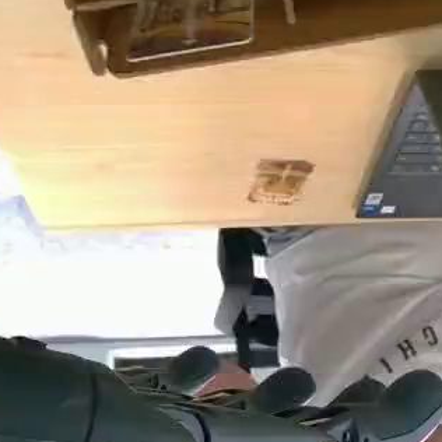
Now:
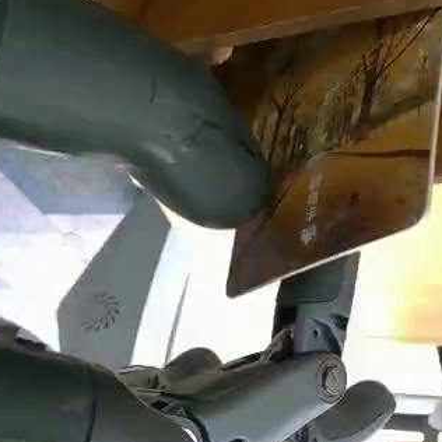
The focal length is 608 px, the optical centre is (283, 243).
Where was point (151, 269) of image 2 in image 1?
out of view
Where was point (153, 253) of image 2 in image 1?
out of view
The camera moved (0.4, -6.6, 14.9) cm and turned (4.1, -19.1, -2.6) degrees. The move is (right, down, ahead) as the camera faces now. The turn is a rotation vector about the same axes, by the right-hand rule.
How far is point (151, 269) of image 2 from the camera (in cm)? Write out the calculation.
Match in image 1: out of view, so can't triangulate
Depth by eye ≈ 144.6 cm
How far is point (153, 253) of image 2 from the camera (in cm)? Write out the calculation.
Match in image 1: out of view, so can't triangulate
Depth by eye ≈ 148.9 cm
